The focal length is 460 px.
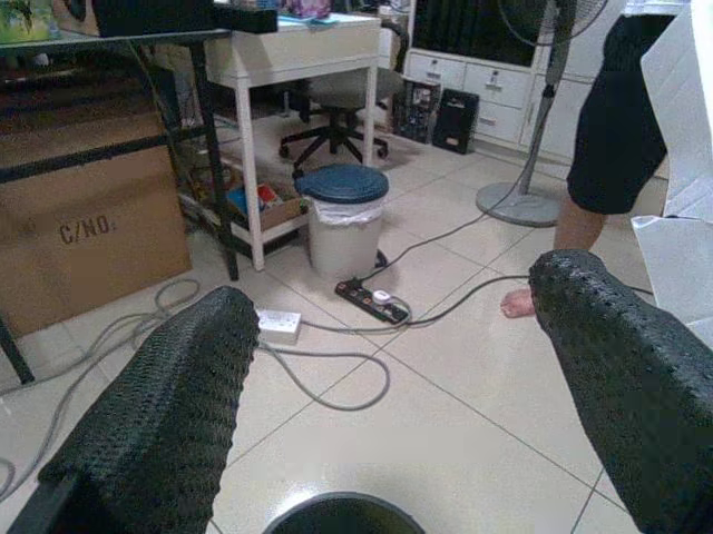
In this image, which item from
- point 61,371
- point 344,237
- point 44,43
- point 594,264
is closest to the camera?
point 594,264

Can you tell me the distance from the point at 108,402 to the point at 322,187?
49.21 inches

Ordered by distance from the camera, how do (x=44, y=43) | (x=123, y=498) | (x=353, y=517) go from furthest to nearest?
(x=44, y=43) > (x=353, y=517) > (x=123, y=498)

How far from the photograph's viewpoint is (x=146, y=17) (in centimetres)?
96.0

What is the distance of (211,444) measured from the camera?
0.076 m

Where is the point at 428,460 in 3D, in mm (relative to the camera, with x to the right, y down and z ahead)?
(142, 411, 948)

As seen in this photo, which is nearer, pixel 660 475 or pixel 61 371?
pixel 660 475

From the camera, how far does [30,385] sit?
1042mm

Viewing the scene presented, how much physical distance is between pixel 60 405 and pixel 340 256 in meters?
0.788

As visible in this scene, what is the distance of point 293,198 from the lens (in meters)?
1.527

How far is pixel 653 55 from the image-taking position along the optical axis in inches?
8.37

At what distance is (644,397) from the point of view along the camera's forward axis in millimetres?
65

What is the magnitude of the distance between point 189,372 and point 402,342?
1.184 m

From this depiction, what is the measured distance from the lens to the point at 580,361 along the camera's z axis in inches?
3.20

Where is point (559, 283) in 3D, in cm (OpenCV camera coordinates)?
(4.0, 0.4, 9.0)

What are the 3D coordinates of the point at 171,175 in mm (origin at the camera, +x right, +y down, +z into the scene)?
(-530, -250, 1257)

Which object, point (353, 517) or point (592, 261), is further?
point (353, 517)

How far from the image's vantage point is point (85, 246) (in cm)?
117.8

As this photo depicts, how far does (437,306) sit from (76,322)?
3.322 feet

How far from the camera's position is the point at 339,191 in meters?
1.270

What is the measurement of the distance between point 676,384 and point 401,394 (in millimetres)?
1069

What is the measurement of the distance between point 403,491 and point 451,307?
1.956 feet

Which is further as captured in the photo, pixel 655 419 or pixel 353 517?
pixel 353 517
